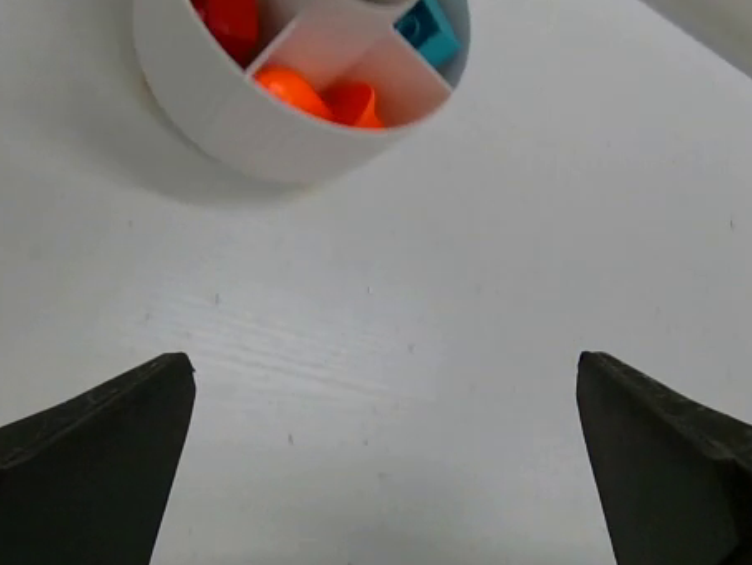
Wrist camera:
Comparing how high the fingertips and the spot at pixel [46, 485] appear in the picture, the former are higher.
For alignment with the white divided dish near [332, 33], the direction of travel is left.
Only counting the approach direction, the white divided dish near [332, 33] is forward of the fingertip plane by 18.2 centimetres.
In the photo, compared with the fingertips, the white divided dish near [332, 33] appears higher.
